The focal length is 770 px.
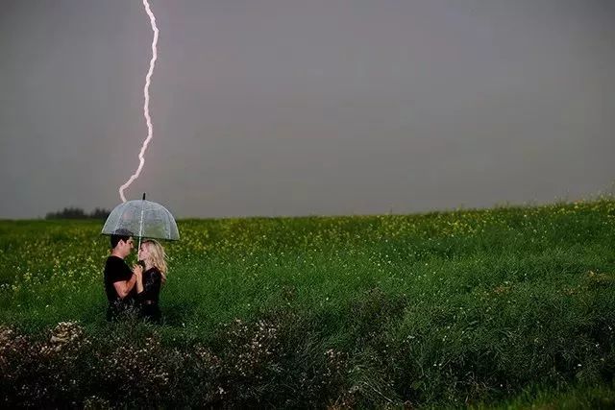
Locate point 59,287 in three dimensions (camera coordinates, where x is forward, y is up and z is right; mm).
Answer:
(16359, -1763, -5301)

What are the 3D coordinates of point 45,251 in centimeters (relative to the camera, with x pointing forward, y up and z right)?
(2277, -137, -778)

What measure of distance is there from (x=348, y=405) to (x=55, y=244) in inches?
699

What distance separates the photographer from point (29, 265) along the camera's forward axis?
2016cm

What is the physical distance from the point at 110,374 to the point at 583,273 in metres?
9.34

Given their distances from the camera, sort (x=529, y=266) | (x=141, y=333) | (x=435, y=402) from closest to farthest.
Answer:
(x=435, y=402), (x=141, y=333), (x=529, y=266)

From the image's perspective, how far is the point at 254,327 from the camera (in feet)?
32.7

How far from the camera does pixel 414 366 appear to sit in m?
9.17

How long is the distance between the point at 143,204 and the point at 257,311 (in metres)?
2.39

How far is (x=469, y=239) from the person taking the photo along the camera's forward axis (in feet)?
62.3

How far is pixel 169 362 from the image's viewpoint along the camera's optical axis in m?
9.05

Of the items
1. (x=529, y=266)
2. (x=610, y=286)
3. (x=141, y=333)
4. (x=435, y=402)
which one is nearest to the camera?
(x=435, y=402)

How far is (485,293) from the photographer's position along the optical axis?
12055 mm

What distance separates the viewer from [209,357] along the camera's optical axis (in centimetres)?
906

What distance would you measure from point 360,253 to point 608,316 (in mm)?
7834

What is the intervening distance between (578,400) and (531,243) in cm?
1127

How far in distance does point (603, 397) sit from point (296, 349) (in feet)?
11.9

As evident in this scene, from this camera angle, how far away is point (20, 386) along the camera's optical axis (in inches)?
358

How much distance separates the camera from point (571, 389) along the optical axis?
8.46 meters

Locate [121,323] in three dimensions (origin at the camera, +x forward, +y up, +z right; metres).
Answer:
(10.19, -1.57, -2.47)

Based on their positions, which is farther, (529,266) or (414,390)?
(529,266)

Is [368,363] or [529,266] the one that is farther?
[529,266]
